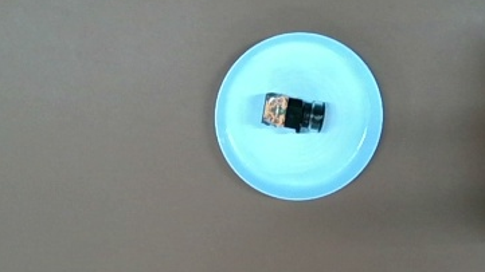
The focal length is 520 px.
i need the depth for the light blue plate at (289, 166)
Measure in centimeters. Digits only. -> 59.8
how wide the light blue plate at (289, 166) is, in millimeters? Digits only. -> 185
